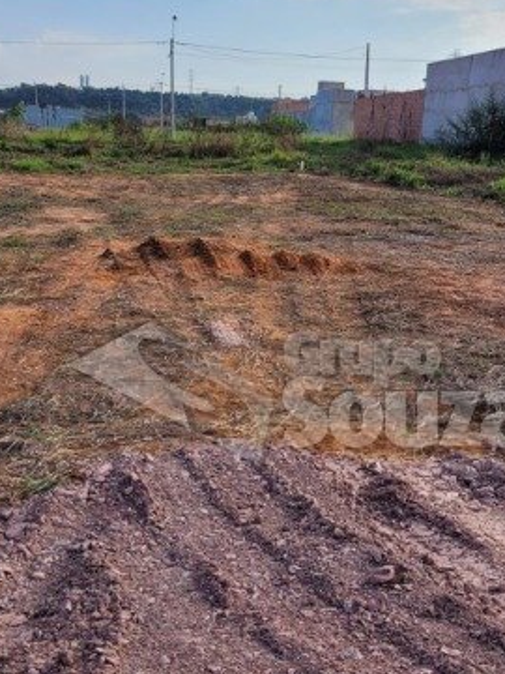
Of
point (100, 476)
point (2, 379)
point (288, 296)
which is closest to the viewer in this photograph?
point (100, 476)

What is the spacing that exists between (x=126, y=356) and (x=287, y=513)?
2566mm

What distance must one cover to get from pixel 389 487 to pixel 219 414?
130cm

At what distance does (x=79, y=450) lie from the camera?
3.95 m

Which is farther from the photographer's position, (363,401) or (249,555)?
(363,401)

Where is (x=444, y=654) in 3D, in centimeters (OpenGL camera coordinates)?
(59, -97, -241)

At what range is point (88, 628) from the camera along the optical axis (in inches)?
102

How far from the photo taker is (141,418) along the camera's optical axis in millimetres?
4378

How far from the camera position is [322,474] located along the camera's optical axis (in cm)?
365

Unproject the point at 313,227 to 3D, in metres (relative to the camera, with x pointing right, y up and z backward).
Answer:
(0.89, 1.57, -11.93)

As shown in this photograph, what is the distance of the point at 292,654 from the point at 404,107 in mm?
31812

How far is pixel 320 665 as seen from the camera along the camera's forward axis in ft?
7.80

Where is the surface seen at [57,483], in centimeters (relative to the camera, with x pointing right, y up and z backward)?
(-85, -64, -356)

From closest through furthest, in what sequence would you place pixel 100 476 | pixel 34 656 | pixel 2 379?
pixel 34 656 < pixel 100 476 < pixel 2 379

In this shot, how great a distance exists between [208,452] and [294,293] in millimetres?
4058

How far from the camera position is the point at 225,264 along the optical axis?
8561 mm

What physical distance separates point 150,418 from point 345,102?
154 ft

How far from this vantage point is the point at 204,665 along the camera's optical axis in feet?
7.85

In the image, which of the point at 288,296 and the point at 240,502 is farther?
the point at 288,296

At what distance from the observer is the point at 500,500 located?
3.43m

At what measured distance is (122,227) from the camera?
11671mm

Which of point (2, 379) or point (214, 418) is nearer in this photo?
point (214, 418)

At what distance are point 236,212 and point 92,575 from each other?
10.9 metres
